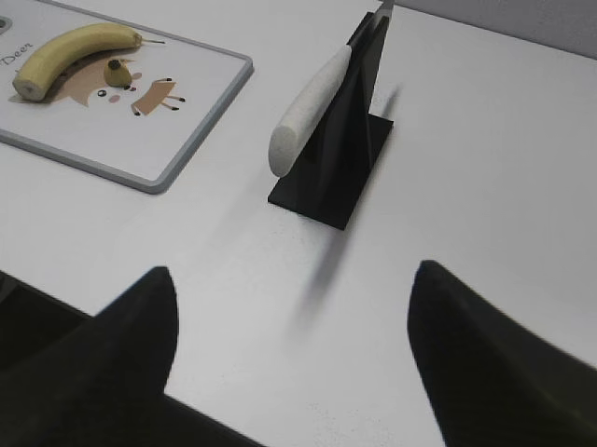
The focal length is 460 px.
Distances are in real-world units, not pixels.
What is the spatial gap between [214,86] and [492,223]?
33.4 centimetres

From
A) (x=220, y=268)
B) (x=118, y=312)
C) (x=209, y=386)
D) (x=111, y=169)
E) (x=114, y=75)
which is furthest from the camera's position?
(x=114, y=75)

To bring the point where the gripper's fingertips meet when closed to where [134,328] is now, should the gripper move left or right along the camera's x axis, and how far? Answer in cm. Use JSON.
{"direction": "left", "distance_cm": 3.2}

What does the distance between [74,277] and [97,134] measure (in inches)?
6.39

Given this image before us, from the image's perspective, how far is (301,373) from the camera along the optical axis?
35.2 centimetres

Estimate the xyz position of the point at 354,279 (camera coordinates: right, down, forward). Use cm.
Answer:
(4.7, 6.5, 40.1)

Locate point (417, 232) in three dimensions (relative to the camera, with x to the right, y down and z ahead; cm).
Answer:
(11.0, 2.5, 43.3)

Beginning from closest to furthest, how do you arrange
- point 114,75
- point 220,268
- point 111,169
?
point 220,268 < point 111,169 < point 114,75

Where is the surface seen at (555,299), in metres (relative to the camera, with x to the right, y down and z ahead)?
(0.220, 0.081, 0.399)

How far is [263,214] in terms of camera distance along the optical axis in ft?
1.432

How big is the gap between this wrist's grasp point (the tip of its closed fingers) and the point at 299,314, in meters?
0.267

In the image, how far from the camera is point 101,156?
460 millimetres

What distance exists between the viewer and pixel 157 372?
4.12 inches

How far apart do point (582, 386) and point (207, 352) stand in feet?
1.062

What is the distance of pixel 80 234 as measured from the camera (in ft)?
1.354

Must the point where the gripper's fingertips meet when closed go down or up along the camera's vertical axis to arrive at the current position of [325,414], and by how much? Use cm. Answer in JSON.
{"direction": "down", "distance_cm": 12.7}

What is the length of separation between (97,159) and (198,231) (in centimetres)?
13.3

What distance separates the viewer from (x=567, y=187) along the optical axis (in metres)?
0.472

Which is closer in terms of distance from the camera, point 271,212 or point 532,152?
point 271,212

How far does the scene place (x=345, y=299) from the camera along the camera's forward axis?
0.390 m

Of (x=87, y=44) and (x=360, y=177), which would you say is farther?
(x=87, y=44)

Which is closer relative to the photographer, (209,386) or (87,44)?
(209,386)

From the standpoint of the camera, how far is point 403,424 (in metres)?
0.336

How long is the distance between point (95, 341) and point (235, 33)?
567 mm

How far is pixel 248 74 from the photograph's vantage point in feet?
1.796

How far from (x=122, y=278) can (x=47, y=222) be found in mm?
97

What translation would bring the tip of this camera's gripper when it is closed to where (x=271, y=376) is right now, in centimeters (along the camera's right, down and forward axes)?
(-2.1, 10.5, 22.9)
